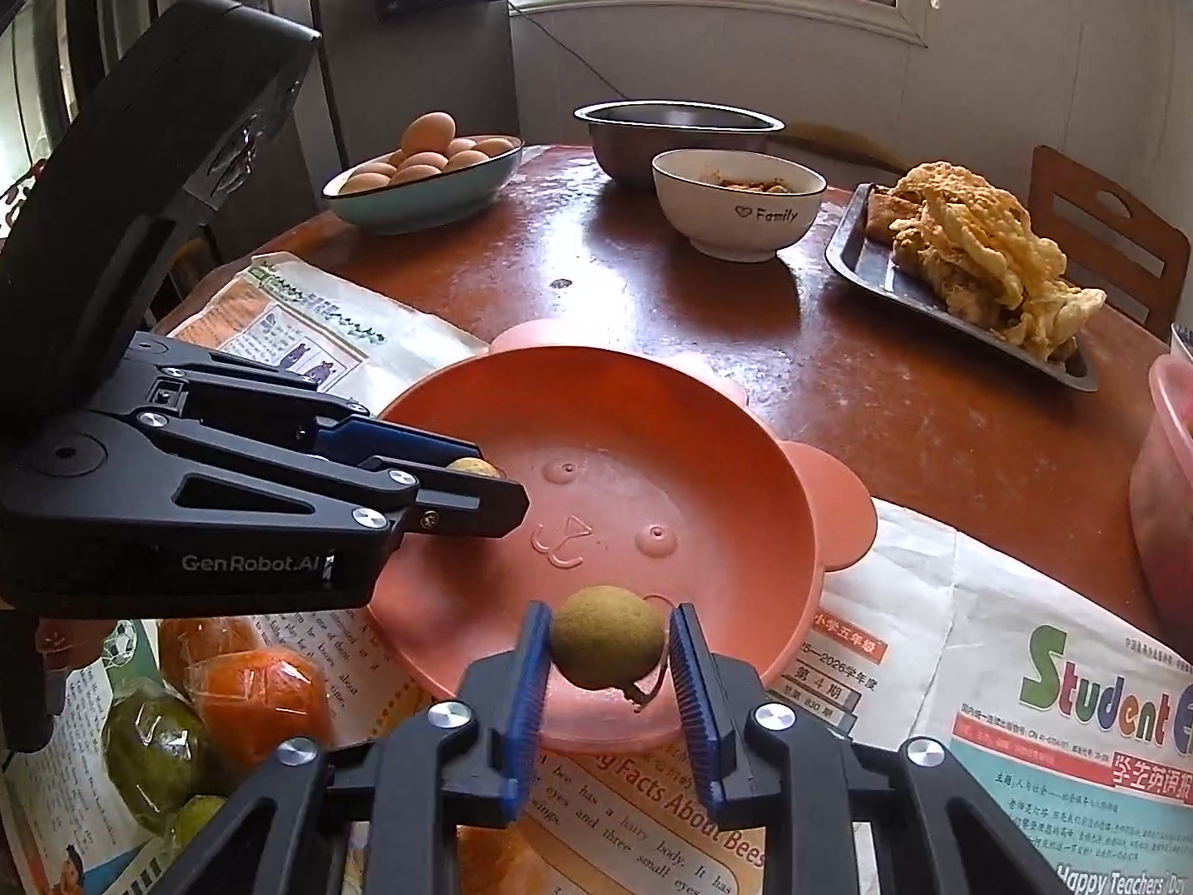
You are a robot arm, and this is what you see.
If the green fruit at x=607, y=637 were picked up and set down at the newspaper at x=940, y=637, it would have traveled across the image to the right.
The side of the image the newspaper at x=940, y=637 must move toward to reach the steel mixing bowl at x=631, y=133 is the left.
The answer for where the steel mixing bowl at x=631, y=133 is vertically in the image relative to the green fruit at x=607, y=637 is up.
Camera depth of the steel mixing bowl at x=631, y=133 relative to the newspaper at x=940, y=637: farther.
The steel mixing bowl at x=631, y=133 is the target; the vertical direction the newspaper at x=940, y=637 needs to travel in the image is up.
